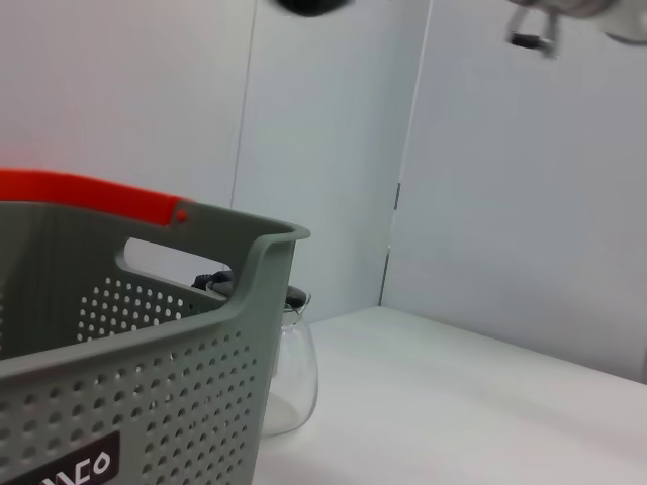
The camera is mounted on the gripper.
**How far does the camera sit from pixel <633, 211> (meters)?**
0.859 meters.

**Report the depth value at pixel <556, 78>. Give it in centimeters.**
89.5 centimeters.

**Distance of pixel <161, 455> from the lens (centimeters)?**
29.0 centimeters.

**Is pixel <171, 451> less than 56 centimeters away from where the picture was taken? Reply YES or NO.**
YES.

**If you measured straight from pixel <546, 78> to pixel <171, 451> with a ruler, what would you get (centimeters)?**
80.3 centimeters.

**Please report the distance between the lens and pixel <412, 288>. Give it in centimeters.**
102.2 centimeters.

